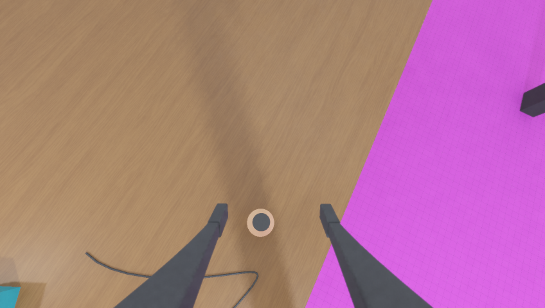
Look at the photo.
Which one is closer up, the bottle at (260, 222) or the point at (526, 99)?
I'd say the bottle at (260, 222).
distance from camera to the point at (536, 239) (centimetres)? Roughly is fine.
Looks like 123 cm.
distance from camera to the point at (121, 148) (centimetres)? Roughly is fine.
Approximately 58 cm.
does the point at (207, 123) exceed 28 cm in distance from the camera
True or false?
true
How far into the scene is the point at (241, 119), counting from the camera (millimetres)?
Close to 620 mm.
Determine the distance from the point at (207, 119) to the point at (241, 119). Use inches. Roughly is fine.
Approximately 3 in.
